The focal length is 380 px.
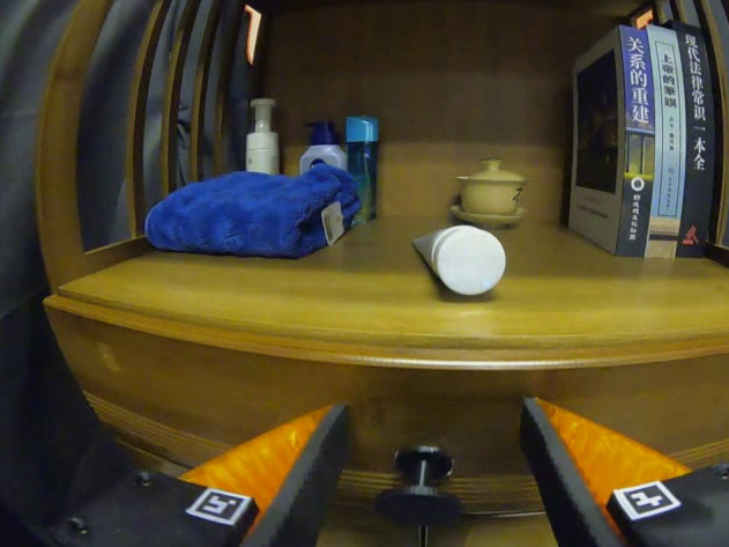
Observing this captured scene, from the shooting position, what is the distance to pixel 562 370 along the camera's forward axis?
0.427ft

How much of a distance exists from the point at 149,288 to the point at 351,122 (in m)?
0.33

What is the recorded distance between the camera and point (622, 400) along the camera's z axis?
0.13m

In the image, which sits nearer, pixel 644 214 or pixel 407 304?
pixel 407 304

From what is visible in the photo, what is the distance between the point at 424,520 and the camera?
0.386 ft

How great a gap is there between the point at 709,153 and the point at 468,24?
37.1cm

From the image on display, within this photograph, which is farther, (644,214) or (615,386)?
(644,214)

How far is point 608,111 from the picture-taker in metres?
0.27

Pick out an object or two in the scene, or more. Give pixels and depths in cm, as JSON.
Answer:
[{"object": "lidded tea cup", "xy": [490, 191], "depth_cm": 37.5}, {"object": "folded blue towel", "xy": [251, 211], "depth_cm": 27.6}, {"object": "countertop", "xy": [612, 305], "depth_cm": 16.8}, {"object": "wooden drawer", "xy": [243, 386], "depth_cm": 16.6}, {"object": "white tube", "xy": [462, 258], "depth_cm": 19.0}]

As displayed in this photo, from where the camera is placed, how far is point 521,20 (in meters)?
0.38

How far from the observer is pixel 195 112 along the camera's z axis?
356 millimetres

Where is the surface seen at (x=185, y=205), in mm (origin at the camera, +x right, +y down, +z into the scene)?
(-161, -66, 303)

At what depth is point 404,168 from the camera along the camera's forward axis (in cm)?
48.9

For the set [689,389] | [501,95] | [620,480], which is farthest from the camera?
[501,95]

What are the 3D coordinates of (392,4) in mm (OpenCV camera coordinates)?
(14, -441, 411)

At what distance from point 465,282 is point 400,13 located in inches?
18.99

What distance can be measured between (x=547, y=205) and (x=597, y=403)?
39.7 centimetres

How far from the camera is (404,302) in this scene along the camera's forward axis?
19.2 centimetres
